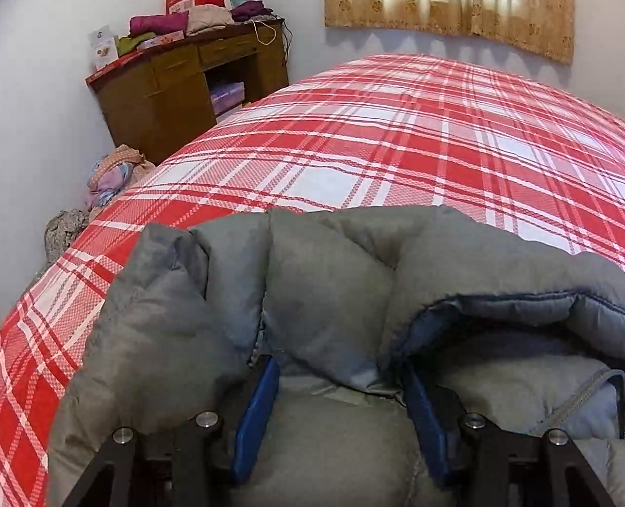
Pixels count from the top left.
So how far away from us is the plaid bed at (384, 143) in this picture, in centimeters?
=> Around 23.9 cm.
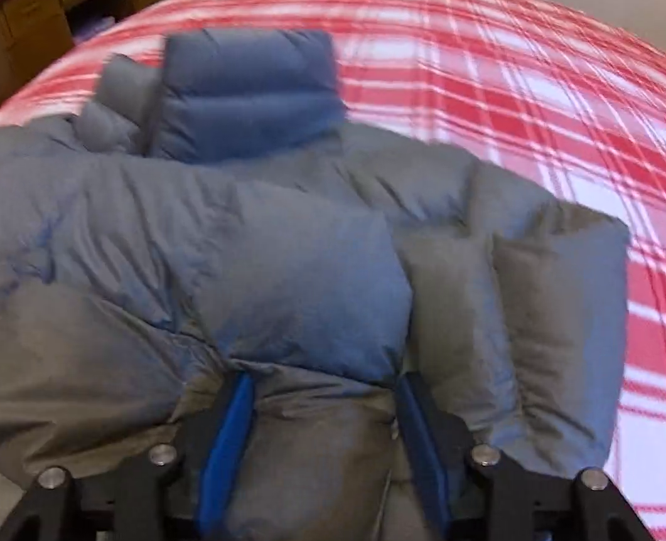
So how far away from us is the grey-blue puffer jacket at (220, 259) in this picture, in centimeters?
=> Around 9.9 cm.
